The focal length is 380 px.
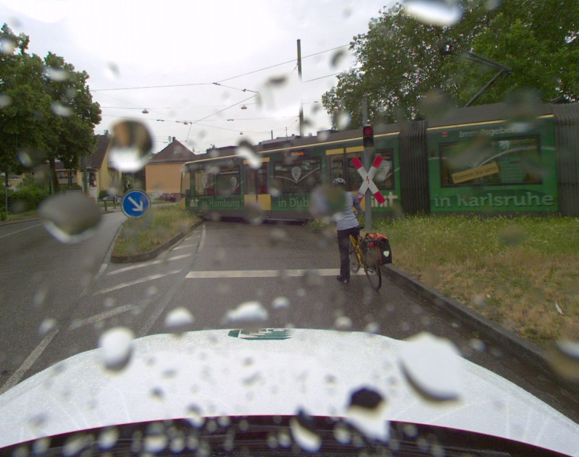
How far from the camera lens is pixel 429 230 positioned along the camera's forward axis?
792cm

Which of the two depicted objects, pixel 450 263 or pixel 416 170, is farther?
pixel 416 170

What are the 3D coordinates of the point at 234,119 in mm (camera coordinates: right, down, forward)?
(-3637, -6900, 23450)

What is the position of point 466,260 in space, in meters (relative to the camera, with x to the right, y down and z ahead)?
(2.82, 0.48, 6.55)

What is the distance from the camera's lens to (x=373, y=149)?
1214cm

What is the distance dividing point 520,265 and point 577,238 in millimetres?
1456

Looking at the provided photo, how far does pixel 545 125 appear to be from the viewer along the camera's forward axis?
1006 centimetres

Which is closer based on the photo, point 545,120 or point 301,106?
point 545,120

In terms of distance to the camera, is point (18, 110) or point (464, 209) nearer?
point (464, 209)

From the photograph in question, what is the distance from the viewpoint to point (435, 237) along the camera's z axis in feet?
24.4

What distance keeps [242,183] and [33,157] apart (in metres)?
22.7

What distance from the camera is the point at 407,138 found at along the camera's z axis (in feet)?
37.8

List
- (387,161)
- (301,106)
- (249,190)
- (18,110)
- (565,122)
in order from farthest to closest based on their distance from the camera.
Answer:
(301,106) > (18,110) > (249,190) > (387,161) > (565,122)

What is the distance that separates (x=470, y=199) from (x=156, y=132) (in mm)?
8550

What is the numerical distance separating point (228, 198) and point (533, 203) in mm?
11112

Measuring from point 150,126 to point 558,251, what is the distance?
27.2ft

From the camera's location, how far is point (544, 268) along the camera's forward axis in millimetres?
6086

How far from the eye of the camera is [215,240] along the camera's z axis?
1091 cm

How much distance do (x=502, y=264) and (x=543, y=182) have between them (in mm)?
5265

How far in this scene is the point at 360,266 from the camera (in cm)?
670

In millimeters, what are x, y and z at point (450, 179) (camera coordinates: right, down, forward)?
(4447, -1402, 11060)

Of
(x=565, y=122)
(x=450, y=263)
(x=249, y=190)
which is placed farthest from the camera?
(x=249, y=190)

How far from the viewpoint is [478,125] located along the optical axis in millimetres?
10638
